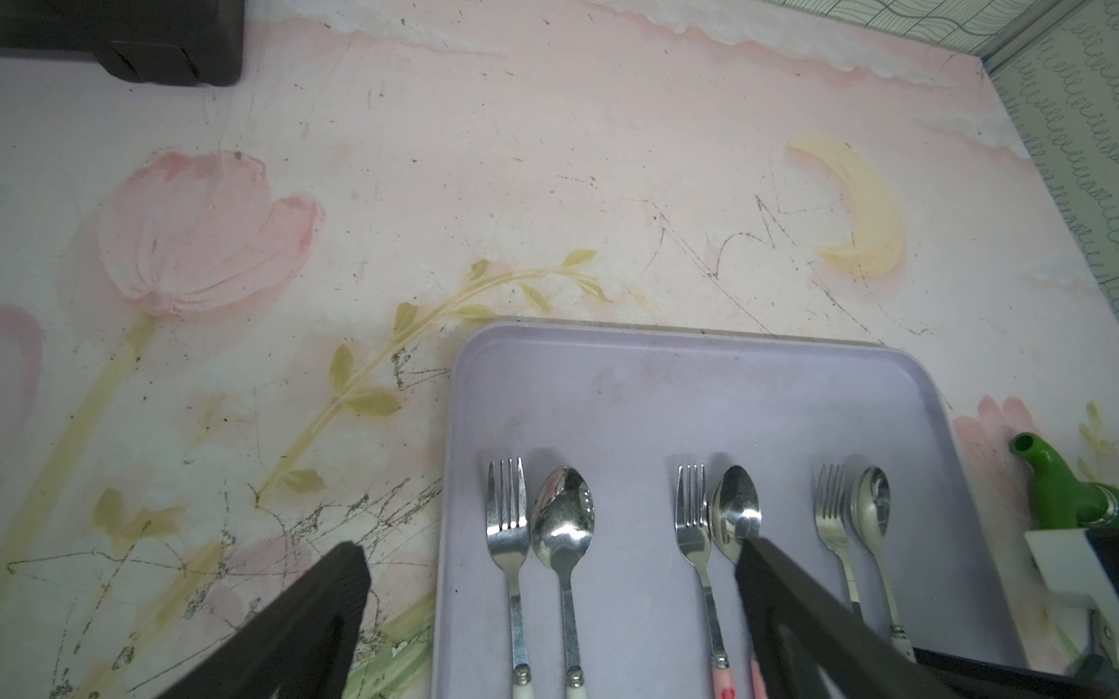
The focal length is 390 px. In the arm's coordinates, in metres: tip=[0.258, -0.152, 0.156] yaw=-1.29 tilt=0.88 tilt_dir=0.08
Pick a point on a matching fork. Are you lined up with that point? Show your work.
Matching fork: at (507, 503)
Where the gripper would land if it went straight down: (497, 536)
Gap right in the picture ≈ 0.005 m
Gap up in the picture ≈ 0.016 m
Picture right, in the arm's axes = (cos(yaw), sin(yaw)) = (cos(-1.29), sin(-1.29)) = (0.277, -0.961)
Picture up, in the arm's axes = (-sin(yaw), cos(yaw)) = (0.961, 0.277)
Move = gap right × picture right + gap up × picture up = 0.005 × (0.277, -0.961) + 0.016 × (0.961, 0.277) = (0.017, 0.000) m
Target = tip + move = (0.258, -0.152) + (0.017, 0.000) = (0.275, -0.152) m
Length of the move = √(0.017² + 0.000²) = 0.017 m
Lined up (within 0.02 m)? 0.017 < 0.02, so yes
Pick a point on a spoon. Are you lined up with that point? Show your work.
Spoon: at (565, 505)
Where the gripper would land if it went straight down: (497, 536)
Gap right in the picture ≈ 0.034 m
Gap up in the picture ≈ 0.014 m
Picture right, in the arm's axes = (cos(yaw), sin(yaw)) = (cos(-1.29), sin(-1.29)) = (0.277, -0.961)
Picture up, in the arm's axes = (-sin(yaw), cos(yaw)) = (0.961, 0.277)
Move = gap right × picture right + gap up × picture up = 0.034 × (0.277, -0.961) + 0.014 × (0.961, 0.277) = (0.023, -0.029) m
Target = tip + move = (0.258, -0.152) + (0.023, -0.029) = (0.281, -0.181) m
Length of the move = √(0.023² + (-0.029)²) = 0.037 m
Lined up (within 0.02 m)? 0.037 ≥ 0.02, so no
